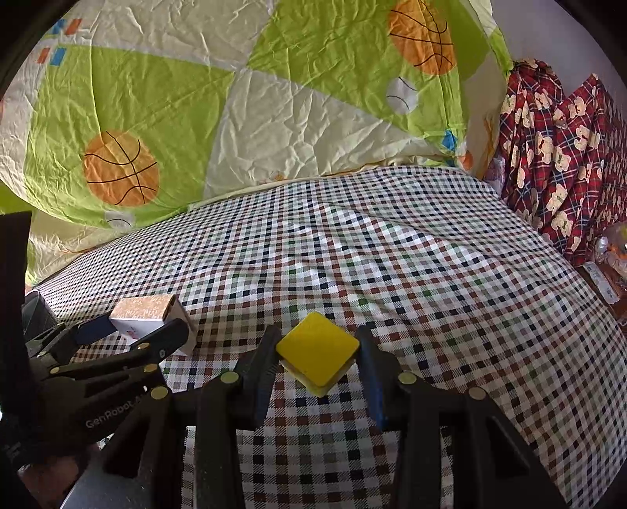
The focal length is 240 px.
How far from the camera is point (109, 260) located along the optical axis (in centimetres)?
31.1

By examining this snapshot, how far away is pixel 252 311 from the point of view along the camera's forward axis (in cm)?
19.2

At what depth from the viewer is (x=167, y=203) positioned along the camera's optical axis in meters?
0.35

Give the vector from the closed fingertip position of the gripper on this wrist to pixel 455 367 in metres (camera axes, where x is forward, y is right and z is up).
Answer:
(0.000, 0.090, -0.028)

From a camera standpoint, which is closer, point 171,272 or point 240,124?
point 171,272

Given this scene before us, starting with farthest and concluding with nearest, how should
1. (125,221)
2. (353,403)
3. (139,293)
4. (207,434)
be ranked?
(125,221) > (139,293) > (353,403) > (207,434)

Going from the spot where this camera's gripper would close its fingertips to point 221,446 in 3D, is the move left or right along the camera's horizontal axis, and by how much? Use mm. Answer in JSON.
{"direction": "left", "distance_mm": 26}

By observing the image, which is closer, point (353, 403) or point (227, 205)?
point (353, 403)

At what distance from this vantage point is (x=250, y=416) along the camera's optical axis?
64 millimetres

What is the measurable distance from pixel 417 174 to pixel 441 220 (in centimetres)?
12.7

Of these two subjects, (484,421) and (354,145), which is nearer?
(484,421)

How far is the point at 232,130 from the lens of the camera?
0.30 metres

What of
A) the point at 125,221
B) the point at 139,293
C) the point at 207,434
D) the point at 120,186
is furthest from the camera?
the point at 125,221

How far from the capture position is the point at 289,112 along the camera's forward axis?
11.87 inches

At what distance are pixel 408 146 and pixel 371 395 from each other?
0.41 m

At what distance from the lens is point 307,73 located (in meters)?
0.27

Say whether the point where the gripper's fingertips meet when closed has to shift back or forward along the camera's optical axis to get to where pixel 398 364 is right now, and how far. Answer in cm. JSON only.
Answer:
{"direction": "back", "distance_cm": 4.3}

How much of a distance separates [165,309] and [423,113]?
449mm

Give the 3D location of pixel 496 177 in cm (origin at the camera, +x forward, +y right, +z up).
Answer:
(41.2, 41.7, 21.5)

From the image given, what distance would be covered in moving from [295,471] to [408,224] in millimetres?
259

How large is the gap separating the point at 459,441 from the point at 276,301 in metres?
0.17

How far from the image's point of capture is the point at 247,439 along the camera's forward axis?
0.375 ft

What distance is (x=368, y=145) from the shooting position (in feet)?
1.16

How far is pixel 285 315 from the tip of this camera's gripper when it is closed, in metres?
0.06

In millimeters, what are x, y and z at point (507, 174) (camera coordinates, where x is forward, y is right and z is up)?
(379, 428, 213)

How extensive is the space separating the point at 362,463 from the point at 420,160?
0.44 m

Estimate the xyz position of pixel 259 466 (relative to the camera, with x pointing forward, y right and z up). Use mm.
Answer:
(100, -32, -112)
